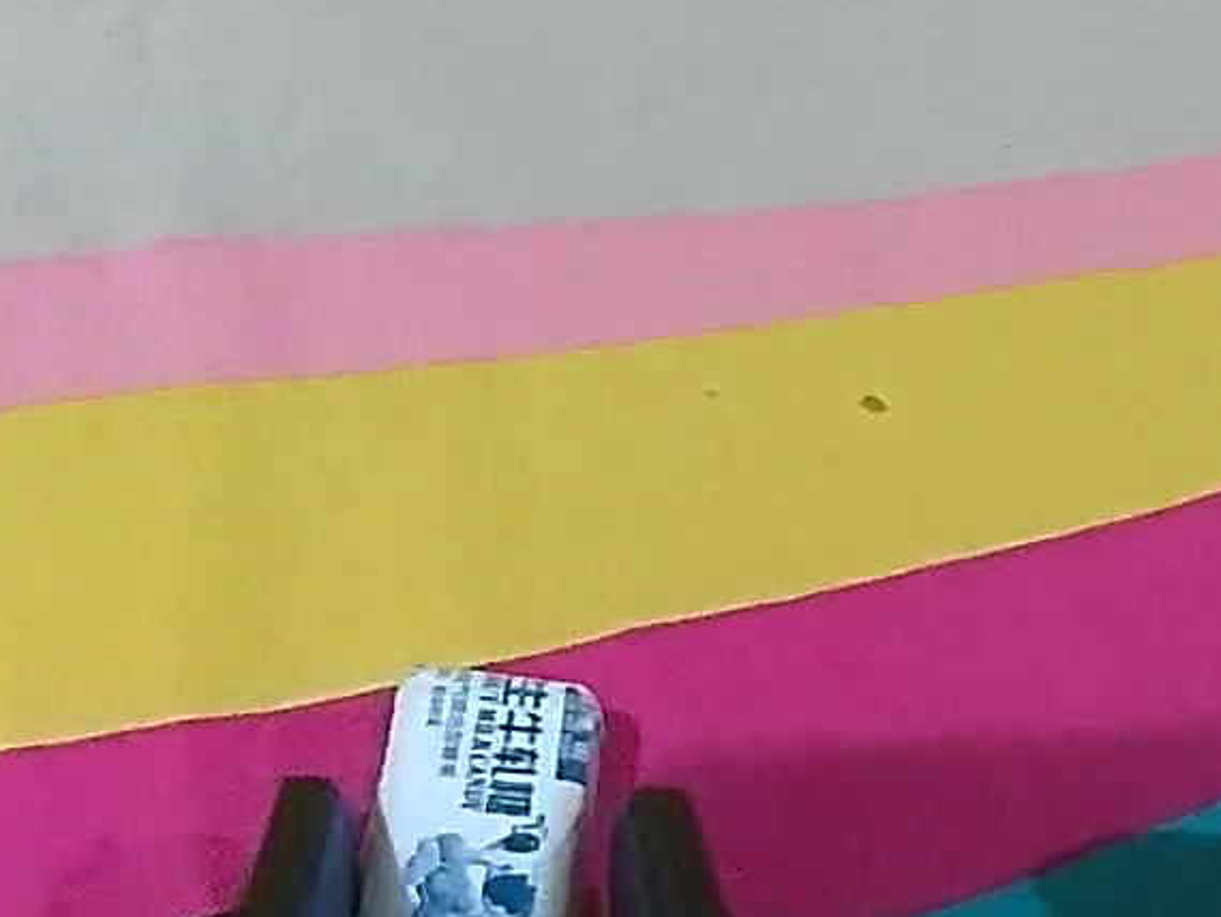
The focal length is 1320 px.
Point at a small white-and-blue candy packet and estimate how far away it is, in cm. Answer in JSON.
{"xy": [478, 847], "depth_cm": 12.0}
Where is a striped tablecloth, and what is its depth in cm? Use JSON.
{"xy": [498, 116], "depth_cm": 19.2}
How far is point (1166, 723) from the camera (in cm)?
14.5
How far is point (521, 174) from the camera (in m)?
0.188
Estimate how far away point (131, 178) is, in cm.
17.4
